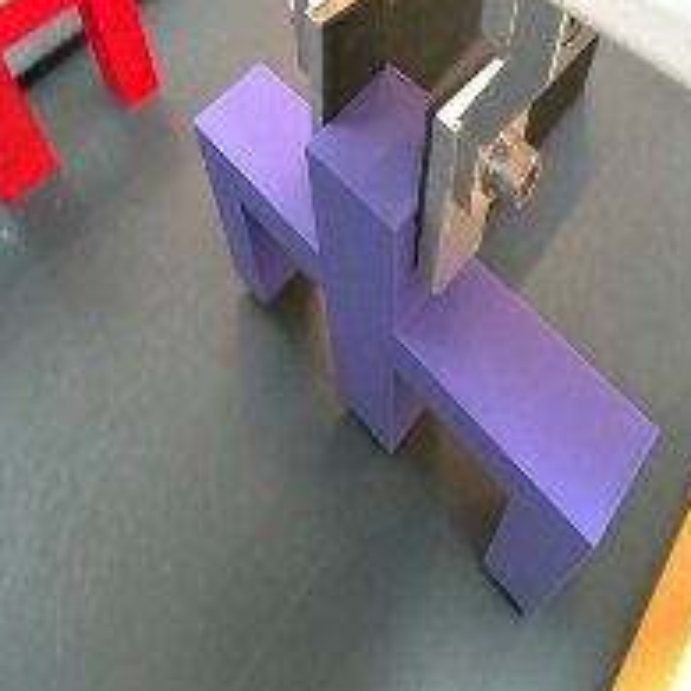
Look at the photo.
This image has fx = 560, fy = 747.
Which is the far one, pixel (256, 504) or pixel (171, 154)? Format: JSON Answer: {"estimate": "pixel (171, 154)"}
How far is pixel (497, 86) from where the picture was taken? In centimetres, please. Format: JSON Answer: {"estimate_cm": 11.2}
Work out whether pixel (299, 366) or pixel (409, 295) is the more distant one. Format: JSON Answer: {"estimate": "pixel (299, 366)"}
